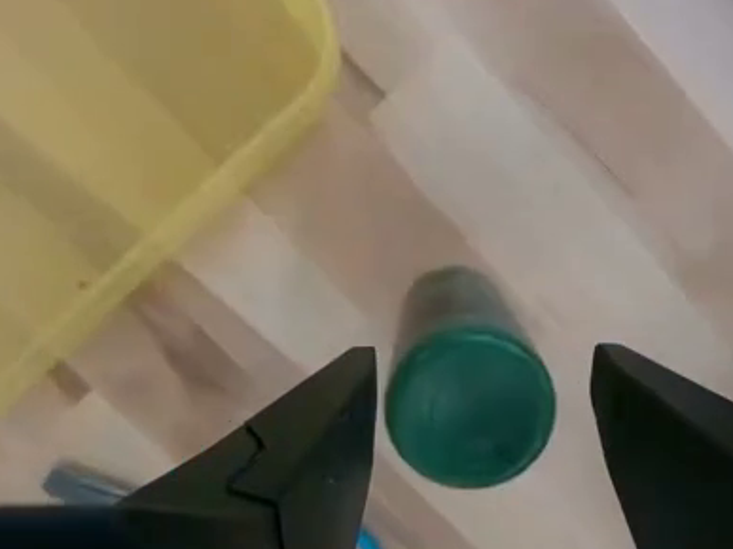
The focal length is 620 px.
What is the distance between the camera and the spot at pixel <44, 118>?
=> 217 mm.
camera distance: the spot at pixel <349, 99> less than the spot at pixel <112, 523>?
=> No.
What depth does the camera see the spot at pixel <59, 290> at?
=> 226 mm.
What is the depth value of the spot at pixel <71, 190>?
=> 220 mm.
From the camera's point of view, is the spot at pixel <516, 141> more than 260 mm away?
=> No.
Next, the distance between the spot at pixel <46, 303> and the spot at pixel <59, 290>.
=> 7 mm.
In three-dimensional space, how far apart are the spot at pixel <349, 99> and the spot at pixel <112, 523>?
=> 186 mm.
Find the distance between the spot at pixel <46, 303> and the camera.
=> 227 mm.
